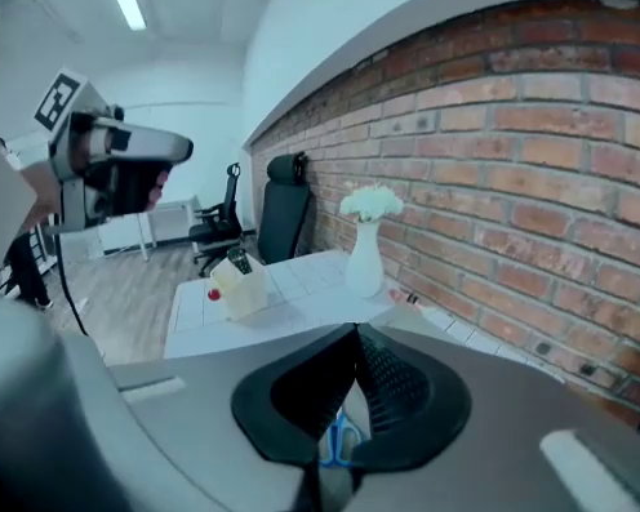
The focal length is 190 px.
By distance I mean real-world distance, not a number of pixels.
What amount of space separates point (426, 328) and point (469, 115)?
1.432 feet

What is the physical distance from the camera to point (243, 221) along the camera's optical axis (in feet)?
10.272

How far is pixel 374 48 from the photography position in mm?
334

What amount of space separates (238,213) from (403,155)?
3.062 m

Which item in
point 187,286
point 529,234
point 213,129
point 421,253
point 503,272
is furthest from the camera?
point 213,129

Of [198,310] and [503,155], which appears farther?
[198,310]

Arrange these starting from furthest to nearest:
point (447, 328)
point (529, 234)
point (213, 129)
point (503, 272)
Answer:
point (213, 129)
point (447, 328)
point (503, 272)
point (529, 234)

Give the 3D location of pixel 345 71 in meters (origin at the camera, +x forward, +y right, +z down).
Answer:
(0.536, 0.066, -0.686)

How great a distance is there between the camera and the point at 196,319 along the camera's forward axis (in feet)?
1.464

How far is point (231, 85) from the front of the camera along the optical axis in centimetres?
219.1

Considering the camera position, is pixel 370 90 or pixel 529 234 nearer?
pixel 529 234

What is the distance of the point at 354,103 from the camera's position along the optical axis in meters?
0.545

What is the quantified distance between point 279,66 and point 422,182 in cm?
103.1

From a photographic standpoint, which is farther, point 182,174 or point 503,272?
point 182,174

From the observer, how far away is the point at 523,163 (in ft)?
0.649

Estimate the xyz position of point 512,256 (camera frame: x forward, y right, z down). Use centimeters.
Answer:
(25.6, 35.2, 1.2)

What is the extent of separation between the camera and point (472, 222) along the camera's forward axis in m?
0.316

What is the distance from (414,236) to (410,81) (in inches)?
16.21

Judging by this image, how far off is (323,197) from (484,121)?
2.319 feet

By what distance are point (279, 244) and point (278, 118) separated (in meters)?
0.873

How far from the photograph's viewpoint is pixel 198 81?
77.95 inches

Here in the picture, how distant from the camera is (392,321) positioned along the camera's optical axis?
1.168ft

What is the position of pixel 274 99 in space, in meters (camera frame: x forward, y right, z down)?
(0.893, -0.291, -0.855)
